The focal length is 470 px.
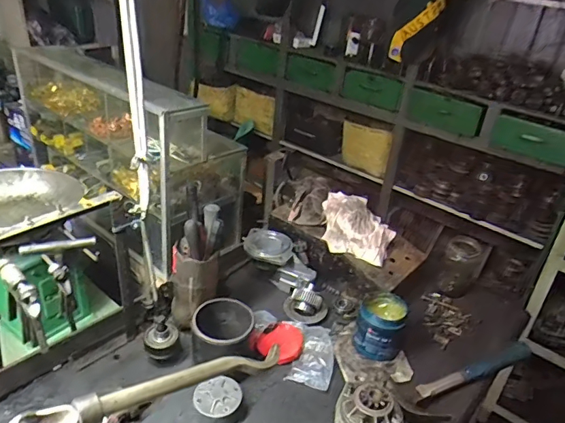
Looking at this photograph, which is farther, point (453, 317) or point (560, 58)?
point (560, 58)

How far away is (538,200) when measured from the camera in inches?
64.00

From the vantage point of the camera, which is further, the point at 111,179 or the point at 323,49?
the point at 323,49

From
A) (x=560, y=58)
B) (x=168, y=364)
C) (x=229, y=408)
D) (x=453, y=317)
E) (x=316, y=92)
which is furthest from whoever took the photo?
(x=316, y=92)

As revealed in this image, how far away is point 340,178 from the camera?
7.325ft

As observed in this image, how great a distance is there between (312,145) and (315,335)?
1.367 m

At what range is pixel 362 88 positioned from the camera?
1850mm

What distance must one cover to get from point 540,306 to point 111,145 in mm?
1316

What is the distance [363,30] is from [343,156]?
0.567 m

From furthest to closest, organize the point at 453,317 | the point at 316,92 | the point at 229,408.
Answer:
1. the point at 316,92
2. the point at 453,317
3. the point at 229,408

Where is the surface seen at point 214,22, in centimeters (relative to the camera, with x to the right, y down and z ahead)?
(-33.7, -93.5, 232.7)

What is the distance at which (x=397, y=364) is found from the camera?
91.2 cm

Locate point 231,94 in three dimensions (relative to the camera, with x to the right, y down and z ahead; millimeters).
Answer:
(-254, -585, 2363)

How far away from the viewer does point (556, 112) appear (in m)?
1.478

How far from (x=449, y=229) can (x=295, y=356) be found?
1279 mm

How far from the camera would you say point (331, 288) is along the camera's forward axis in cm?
107.5

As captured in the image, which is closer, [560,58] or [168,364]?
[168,364]

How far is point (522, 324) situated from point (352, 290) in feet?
1.229

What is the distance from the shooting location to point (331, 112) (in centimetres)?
206.8

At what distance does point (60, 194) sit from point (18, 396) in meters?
0.380

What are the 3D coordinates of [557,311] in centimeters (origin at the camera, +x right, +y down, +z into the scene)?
(86.4, 31.4, 148.4)

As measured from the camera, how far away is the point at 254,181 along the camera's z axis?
8.230 ft

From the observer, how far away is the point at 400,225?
205.0cm
